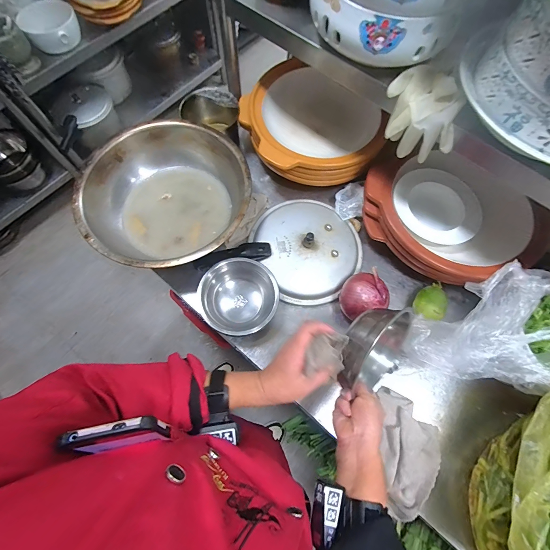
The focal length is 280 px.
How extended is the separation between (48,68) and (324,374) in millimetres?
1693

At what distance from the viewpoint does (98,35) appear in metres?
1.326

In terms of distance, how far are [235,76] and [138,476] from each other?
889mm

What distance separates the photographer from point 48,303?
1469 millimetres

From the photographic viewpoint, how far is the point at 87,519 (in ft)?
0.622

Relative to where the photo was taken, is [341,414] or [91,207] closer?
[341,414]

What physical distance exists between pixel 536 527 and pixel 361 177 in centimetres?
72.0

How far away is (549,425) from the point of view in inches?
18.00

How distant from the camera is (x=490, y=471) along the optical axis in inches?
21.46

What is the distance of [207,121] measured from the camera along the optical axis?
83.9 centimetres

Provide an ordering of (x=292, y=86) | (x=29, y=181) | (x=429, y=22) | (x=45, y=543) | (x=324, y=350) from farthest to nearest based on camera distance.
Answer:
(x=29, y=181)
(x=292, y=86)
(x=429, y=22)
(x=324, y=350)
(x=45, y=543)

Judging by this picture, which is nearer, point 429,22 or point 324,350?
point 324,350

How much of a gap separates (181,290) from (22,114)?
132.2 cm

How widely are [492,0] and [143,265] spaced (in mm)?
865

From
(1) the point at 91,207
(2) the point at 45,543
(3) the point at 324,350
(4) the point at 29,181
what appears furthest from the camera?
(4) the point at 29,181

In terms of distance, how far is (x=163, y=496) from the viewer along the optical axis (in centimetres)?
20.7

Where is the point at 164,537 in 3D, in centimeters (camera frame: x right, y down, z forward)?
(-7.0, 16.6, 18.0)

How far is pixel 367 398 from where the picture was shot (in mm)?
440

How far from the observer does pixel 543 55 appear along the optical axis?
355mm

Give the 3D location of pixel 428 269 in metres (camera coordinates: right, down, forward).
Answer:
(0.357, -0.013, 0.662)

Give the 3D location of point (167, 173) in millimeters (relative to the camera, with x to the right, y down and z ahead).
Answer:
(-289, -272, 763)

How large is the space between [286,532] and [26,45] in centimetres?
174.2

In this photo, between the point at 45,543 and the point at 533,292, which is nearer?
the point at 45,543
